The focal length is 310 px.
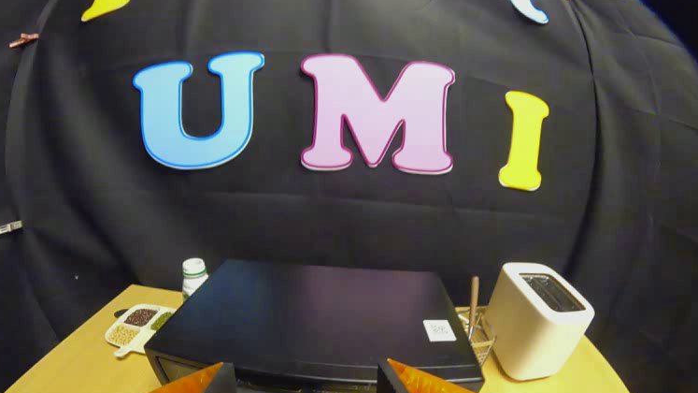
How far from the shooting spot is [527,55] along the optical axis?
0.697 metres

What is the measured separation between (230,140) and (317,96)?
232 mm

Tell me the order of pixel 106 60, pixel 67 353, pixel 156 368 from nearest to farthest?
pixel 156 368 → pixel 67 353 → pixel 106 60

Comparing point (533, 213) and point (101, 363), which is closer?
point (101, 363)

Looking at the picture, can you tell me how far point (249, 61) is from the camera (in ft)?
2.092

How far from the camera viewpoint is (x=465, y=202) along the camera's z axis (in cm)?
75.0

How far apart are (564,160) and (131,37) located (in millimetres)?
1297

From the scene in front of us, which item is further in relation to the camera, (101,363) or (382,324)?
(101,363)

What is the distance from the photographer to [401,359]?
0.219 m

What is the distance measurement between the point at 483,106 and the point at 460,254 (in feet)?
1.478

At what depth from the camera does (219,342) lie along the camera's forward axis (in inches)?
8.81

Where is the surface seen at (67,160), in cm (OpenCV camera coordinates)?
(-77.0, -16.0, 58.3)

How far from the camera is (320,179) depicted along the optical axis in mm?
707

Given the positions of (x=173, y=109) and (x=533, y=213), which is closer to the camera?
(x=173, y=109)

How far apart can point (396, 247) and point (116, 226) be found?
76.3 cm

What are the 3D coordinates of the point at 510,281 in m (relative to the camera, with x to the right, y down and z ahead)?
(0.292, 0.157, 0.470)

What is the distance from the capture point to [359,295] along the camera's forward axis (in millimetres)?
326

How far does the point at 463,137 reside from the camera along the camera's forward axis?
0.721 meters

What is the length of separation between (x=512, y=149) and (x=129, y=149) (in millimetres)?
1002

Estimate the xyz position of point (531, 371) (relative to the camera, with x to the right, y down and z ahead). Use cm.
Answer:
(31.0, 30.0, 34.9)

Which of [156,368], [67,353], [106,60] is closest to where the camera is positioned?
[156,368]

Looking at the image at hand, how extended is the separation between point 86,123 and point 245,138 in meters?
0.483

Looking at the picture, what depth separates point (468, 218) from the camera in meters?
0.759
